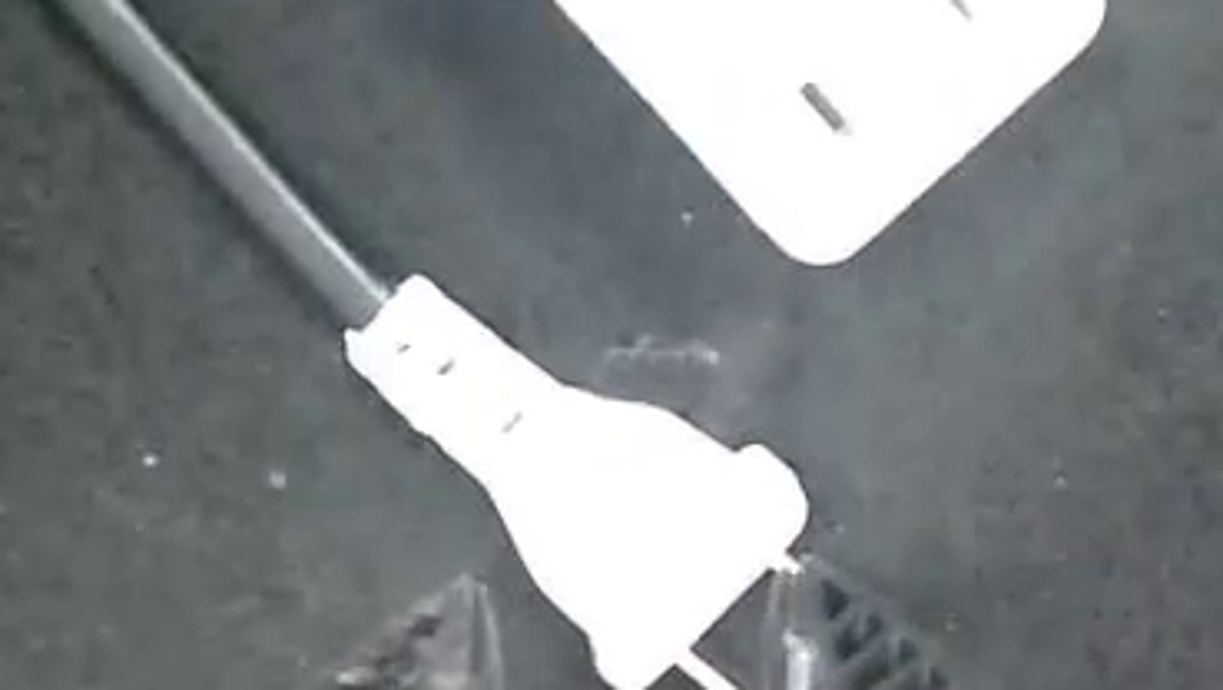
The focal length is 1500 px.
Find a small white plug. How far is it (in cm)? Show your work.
Pixel: (641, 522)
Edges: (454, 302), (727, 609)
Apparent span = √((727 − 454)² + (609 − 302)²) = 411 px
Real span ≈ 3.6 cm
Distance = focal length × real span / apparent span = 1500 × 3.6 / 411 = 13.1 cm
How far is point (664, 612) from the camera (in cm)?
13.0
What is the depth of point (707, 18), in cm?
10.8
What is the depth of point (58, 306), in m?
0.126
